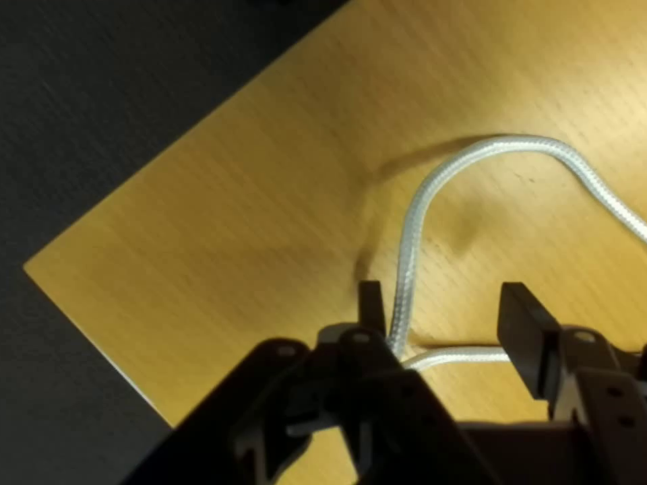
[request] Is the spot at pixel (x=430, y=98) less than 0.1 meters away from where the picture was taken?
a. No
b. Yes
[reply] a
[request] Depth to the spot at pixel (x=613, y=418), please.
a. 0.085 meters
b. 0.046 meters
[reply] a
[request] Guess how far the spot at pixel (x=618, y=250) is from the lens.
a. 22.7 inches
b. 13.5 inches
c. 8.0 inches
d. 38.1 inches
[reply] c
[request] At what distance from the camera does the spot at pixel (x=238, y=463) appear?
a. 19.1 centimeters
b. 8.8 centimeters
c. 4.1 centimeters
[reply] b
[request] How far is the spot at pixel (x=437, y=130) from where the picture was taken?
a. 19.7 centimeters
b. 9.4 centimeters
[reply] a
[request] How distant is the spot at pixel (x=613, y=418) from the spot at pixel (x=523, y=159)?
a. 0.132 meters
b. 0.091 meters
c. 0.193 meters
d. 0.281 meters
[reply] a
